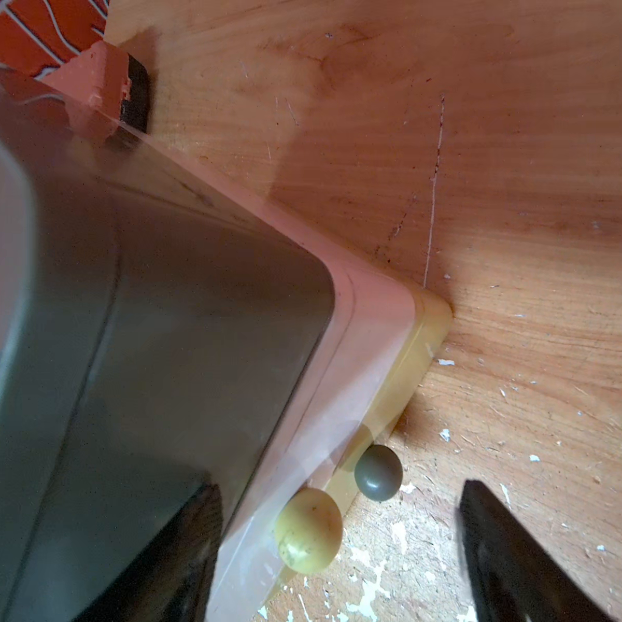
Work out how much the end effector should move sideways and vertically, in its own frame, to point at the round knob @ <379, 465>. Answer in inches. right: 0.7 and down: 3.0
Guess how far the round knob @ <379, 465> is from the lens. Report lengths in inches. 7.8
